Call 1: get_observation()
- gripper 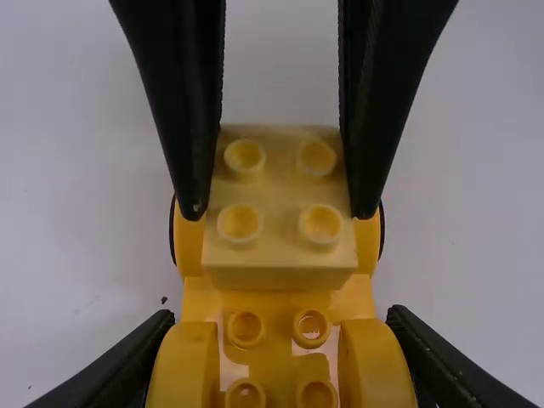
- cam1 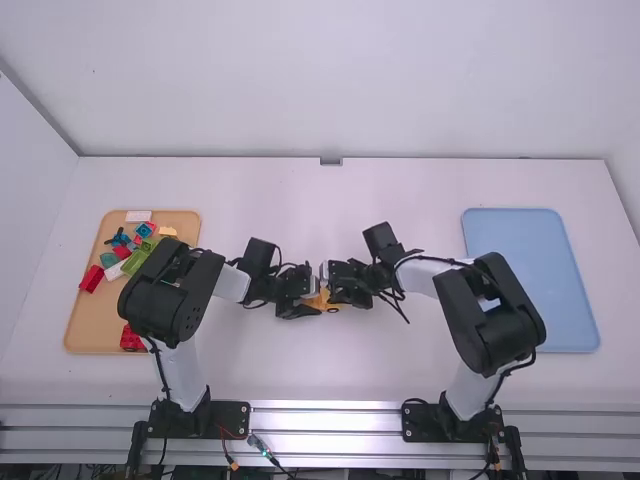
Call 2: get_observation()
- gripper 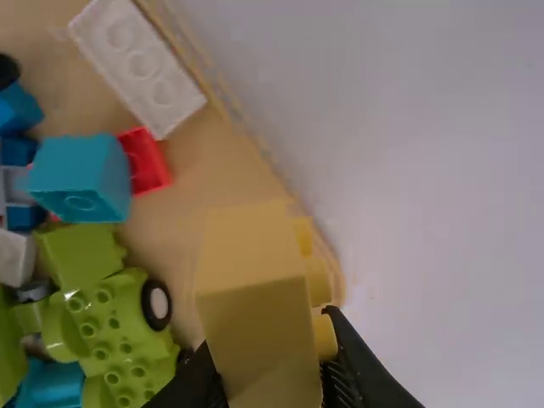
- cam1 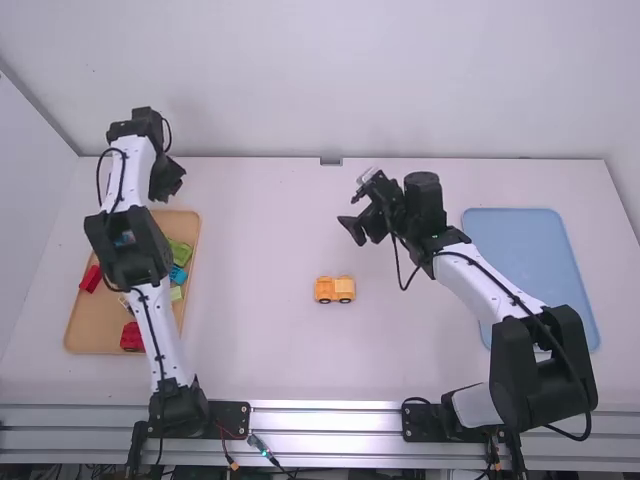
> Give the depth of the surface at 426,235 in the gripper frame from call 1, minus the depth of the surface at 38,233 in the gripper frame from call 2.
-4.4cm
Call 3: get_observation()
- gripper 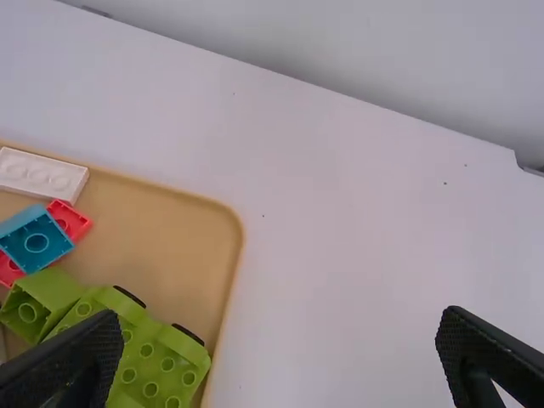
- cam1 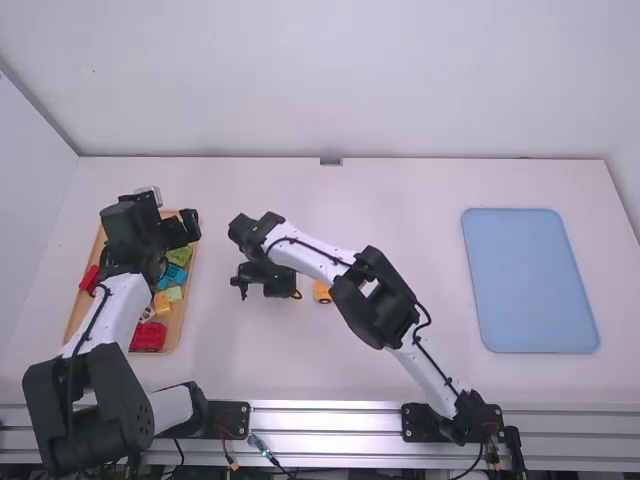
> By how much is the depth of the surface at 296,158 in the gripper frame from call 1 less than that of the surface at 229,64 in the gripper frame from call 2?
8.9cm
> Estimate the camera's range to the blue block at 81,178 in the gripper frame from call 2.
13.7cm
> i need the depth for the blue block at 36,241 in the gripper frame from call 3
21.4cm
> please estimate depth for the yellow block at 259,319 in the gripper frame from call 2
5.5cm
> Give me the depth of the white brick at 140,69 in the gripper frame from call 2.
15.5cm
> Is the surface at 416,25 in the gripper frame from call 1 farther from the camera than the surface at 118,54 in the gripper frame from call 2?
no
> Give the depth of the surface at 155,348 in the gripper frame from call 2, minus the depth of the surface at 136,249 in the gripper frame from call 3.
-8.1cm
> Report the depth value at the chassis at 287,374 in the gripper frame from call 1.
7.9cm
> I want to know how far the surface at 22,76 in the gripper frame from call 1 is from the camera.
15.5cm
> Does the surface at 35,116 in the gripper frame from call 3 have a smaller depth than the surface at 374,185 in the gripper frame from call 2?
no
